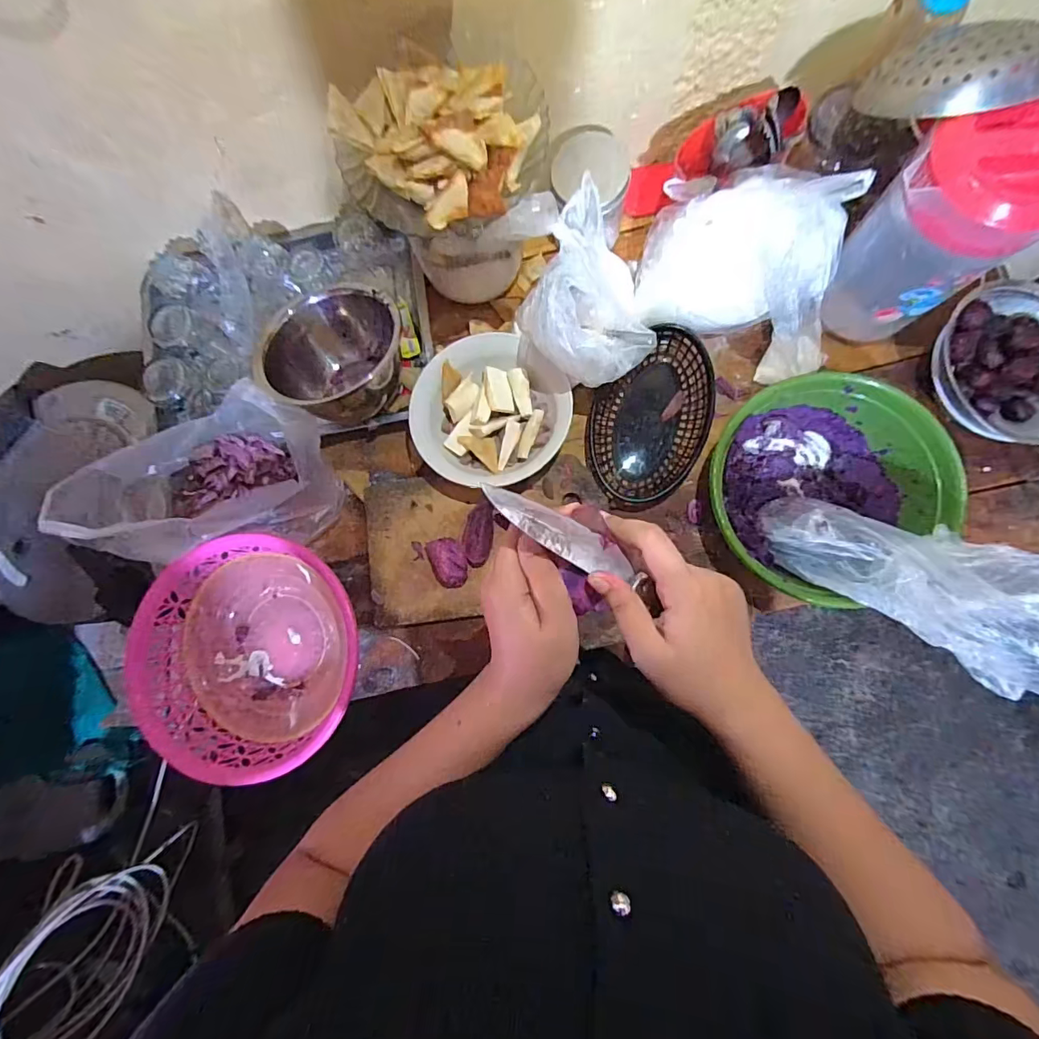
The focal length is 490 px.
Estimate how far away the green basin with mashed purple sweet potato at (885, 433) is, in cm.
53.1
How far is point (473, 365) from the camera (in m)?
0.563
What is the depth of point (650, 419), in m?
0.577
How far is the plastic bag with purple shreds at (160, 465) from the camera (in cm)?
55.9
